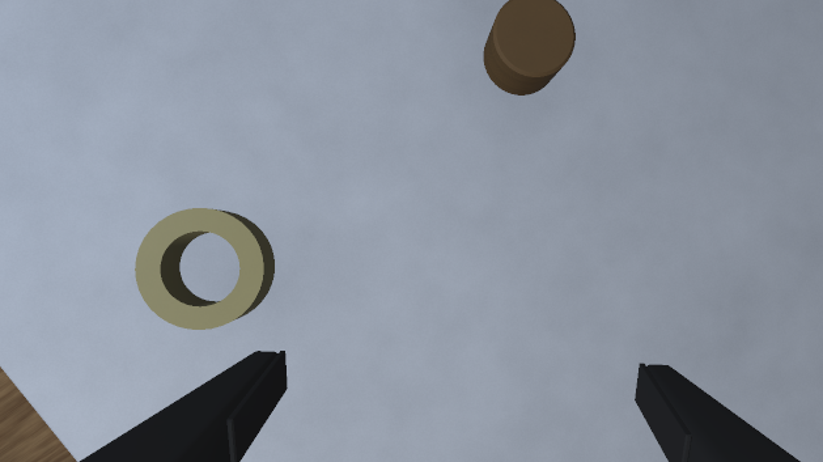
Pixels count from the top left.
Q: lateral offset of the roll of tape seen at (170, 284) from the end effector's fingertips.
12.8 cm to the left
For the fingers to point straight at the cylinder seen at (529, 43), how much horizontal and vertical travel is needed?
2.7 cm to the right, 9.1 cm up
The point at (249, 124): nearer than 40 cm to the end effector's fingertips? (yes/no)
Yes
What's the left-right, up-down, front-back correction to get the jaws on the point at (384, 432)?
3.9 cm to the left, 8.6 cm down, 9.9 cm forward
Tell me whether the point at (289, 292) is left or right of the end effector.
Left
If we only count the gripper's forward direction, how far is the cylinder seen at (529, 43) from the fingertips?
Approx. 12.1 cm
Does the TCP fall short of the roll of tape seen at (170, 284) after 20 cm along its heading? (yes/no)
No
